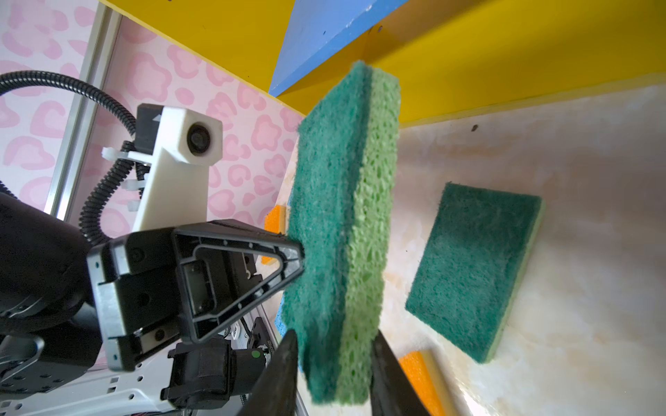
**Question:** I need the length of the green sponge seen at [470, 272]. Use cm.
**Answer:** 11.3 cm.

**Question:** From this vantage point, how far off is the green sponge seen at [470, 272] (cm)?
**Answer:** 18.2 cm.

